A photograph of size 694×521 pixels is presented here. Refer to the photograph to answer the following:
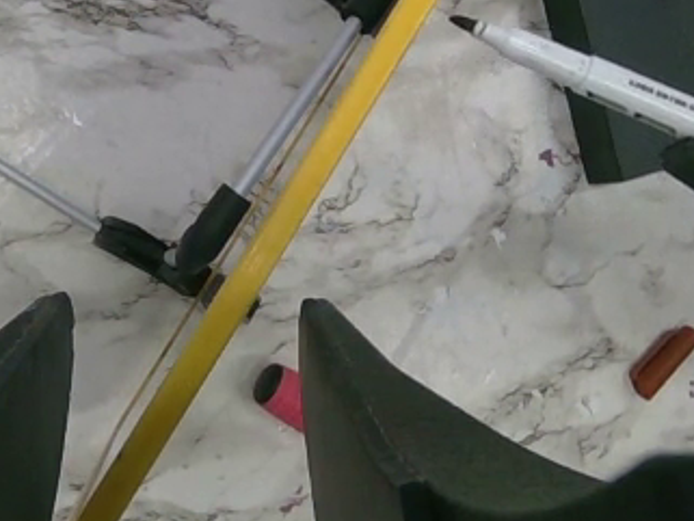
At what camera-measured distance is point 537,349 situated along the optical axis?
418mm

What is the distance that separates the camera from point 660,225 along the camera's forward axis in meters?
0.442

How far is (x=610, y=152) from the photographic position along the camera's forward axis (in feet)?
1.326

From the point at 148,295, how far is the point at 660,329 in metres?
0.254

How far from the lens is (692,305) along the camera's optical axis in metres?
0.450

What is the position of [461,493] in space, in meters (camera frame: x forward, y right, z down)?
(0.068, 0.009, 0.018)

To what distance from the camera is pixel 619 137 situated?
401mm

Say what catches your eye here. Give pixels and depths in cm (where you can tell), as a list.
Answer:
- wire stand (109, 46)
- white marker (606, 74): 21.7 cm

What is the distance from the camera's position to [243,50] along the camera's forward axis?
361 mm

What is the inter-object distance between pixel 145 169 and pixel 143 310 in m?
0.059

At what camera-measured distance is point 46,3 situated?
33.0 cm

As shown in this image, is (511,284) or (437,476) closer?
(437,476)

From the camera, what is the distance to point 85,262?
33.9 cm

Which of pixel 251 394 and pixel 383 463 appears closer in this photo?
pixel 383 463

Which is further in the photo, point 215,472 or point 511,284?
point 511,284

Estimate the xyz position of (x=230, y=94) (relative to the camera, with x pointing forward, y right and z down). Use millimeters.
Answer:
(359, -50, -72)

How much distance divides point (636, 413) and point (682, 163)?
243 millimetres

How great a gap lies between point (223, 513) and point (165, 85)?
18.4 centimetres
